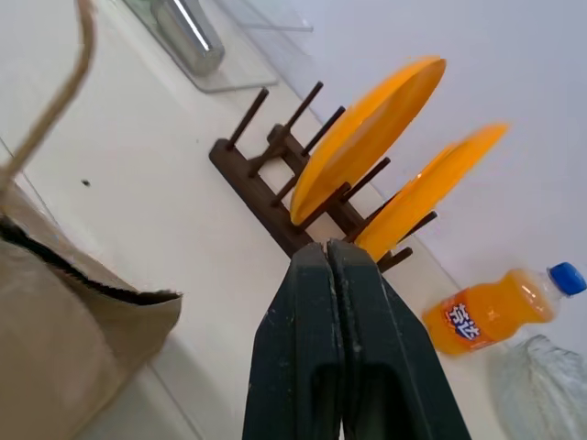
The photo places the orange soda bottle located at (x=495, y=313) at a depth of 0.347 m.
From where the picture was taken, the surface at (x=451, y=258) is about 0.507 m away.
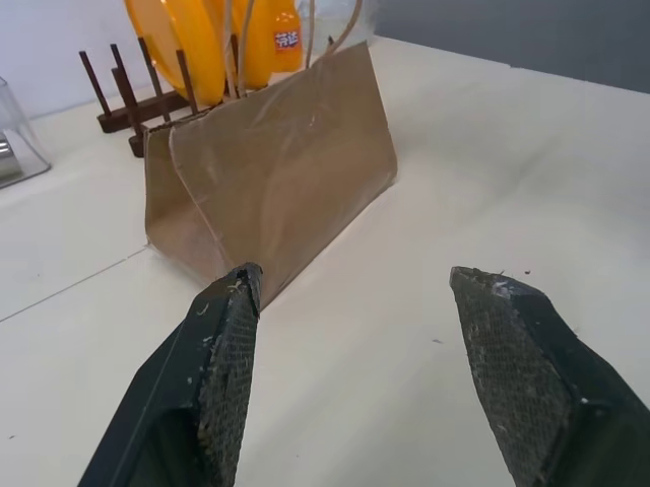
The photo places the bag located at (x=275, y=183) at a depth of 0.272 m.
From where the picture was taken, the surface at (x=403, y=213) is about 0.346 m away.
